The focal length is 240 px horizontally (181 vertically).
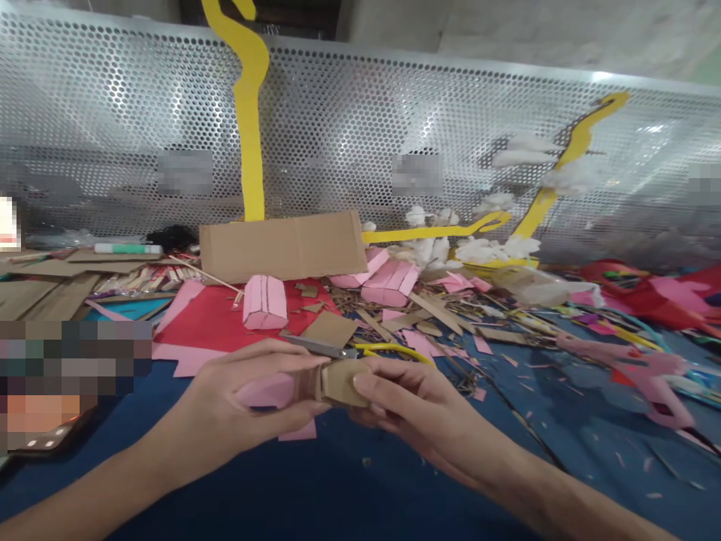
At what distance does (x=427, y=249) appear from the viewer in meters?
0.614

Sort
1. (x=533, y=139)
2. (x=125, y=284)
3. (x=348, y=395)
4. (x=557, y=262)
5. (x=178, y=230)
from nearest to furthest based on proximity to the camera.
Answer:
1. (x=348, y=395)
2. (x=125, y=284)
3. (x=178, y=230)
4. (x=533, y=139)
5. (x=557, y=262)

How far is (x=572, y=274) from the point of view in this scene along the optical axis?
31.72 inches

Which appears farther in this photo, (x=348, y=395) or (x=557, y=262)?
(x=557, y=262)

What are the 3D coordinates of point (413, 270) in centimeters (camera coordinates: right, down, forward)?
(9.9, 0.0, 50.7)

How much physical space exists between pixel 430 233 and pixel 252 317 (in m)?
0.455

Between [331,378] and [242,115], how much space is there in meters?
0.493

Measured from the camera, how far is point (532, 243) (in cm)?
62.4

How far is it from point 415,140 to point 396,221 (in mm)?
204

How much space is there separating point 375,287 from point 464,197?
1.166ft

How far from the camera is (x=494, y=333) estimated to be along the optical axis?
0.460 m

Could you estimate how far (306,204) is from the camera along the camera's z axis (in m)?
0.508

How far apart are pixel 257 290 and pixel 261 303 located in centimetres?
3.7

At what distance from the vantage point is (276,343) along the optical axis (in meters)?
0.196

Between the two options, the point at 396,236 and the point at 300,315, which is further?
the point at 396,236

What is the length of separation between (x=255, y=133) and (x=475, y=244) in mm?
535

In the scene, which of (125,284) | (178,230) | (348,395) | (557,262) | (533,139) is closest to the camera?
(348,395)

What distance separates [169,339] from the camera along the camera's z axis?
274 millimetres

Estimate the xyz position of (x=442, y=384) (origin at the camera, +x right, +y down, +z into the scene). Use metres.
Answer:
(0.064, 0.122, 0.213)

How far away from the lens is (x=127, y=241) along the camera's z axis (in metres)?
0.430

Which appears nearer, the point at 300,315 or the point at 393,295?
the point at 300,315

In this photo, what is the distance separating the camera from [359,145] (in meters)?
0.467

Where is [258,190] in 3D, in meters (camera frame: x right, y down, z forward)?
(-0.188, -0.197, 0.407)
